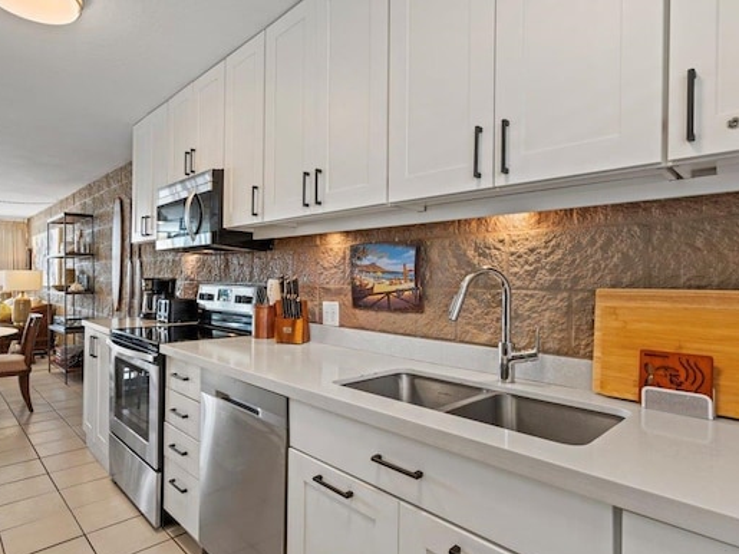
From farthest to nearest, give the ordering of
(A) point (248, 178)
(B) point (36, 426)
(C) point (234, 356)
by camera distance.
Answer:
1. (B) point (36, 426)
2. (A) point (248, 178)
3. (C) point (234, 356)

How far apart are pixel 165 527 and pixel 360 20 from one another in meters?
2.37

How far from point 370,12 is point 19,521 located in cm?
277

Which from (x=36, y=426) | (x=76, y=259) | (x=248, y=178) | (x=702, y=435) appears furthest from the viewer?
(x=76, y=259)

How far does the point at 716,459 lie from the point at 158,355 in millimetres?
1962

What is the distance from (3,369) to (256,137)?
3.42 m

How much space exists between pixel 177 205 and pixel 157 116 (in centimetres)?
79

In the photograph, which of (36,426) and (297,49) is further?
(36,426)

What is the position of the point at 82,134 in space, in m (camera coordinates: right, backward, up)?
(-2.30, -3.46, 1.14)

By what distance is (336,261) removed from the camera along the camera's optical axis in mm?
2147

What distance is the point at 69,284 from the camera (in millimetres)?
5564

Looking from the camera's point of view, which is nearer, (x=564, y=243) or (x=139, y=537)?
(x=564, y=243)

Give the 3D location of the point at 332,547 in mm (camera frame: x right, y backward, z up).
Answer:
(-105, -1229, -745)

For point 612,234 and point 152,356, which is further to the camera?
point 152,356

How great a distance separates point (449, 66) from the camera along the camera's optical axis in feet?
4.48

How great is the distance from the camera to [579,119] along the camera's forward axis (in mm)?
1133

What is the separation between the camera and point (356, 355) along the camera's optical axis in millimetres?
1870

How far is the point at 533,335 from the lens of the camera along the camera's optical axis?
151 centimetres

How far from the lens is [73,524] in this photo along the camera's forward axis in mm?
2079

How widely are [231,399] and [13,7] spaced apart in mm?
1762

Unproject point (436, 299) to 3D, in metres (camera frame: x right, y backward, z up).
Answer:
(0.25, -1.76, -0.09)

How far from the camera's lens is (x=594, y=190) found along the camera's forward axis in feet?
4.31

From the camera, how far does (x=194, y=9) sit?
75.2 inches
